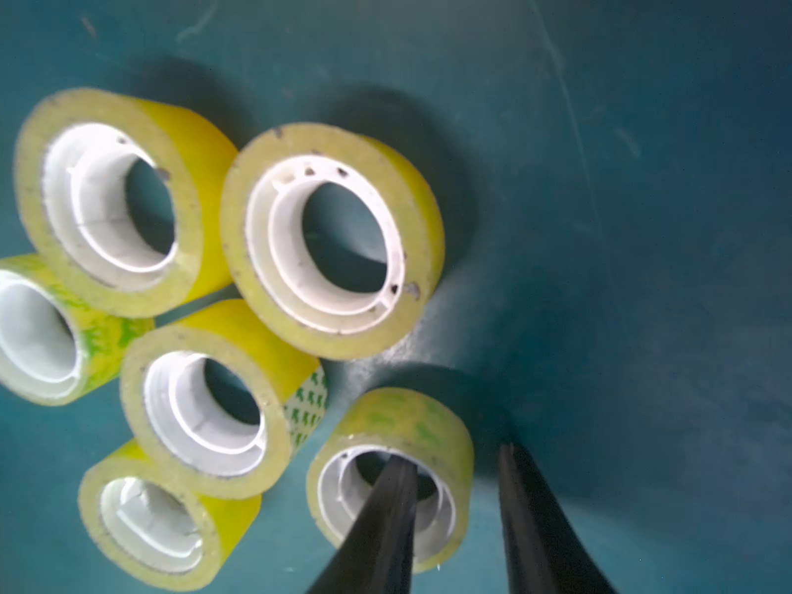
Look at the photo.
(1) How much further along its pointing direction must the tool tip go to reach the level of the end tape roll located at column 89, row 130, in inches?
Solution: 0.7 in
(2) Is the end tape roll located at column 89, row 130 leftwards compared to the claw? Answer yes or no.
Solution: yes
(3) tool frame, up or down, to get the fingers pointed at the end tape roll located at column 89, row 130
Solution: up
